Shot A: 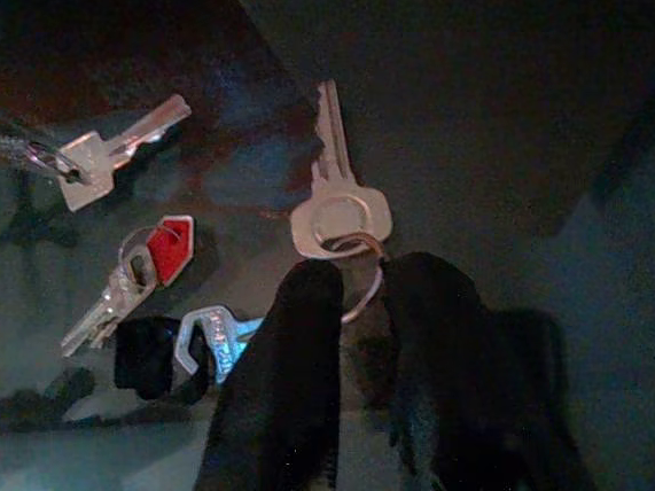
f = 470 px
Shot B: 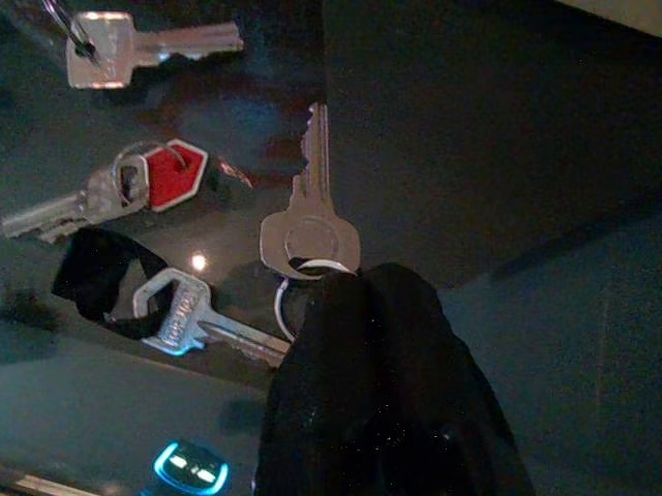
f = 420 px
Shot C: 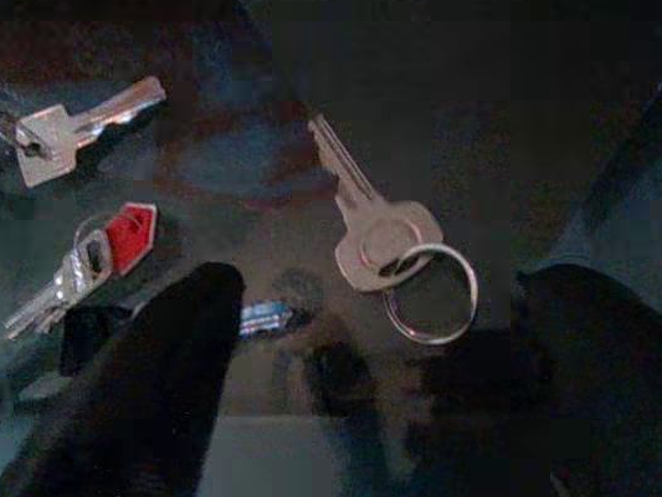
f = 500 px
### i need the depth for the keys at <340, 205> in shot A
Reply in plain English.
The z-distance from the camera to the keys at <340, 205> in shot A is 0.130 m.

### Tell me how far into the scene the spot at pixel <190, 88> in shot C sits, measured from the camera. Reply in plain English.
The camera sees the spot at pixel <190, 88> in shot C at a depth of 0.165 m.

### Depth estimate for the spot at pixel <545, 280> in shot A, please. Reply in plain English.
Looking through the camera, the spot at pixel <545, 280> in shot A is about 0.114 m away.

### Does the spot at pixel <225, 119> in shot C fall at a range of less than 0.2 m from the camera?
Yes.

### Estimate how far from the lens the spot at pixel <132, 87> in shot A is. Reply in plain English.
The spot at pixel <132, 87> in shot A appears at a camera distance of 0.170 m.

